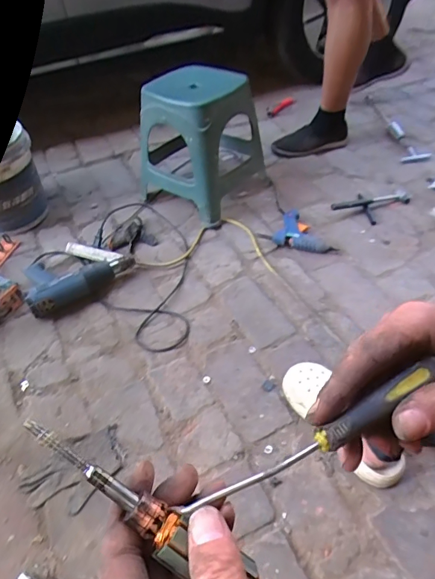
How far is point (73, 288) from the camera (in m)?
1.095
